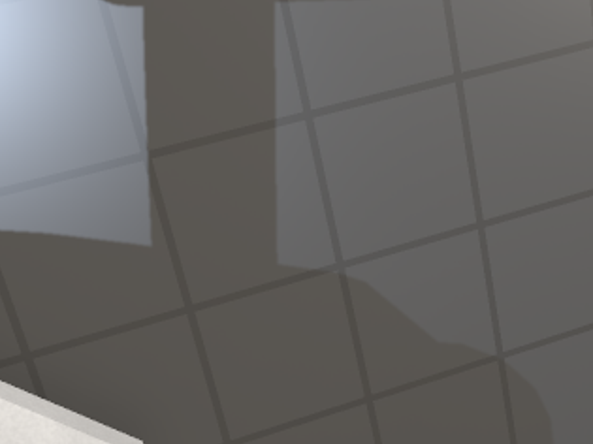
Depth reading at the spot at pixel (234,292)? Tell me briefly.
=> 189 mm.
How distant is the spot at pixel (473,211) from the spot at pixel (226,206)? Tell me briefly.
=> Best guess: 49 mm.
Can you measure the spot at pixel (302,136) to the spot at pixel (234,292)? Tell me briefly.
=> Estimated: 32 mm.
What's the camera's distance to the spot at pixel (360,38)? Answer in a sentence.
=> I'd estimate 183 mm.
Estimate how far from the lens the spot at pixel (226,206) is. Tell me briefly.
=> About 185 mm from the camera.
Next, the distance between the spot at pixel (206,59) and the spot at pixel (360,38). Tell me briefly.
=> 28 mm or so.
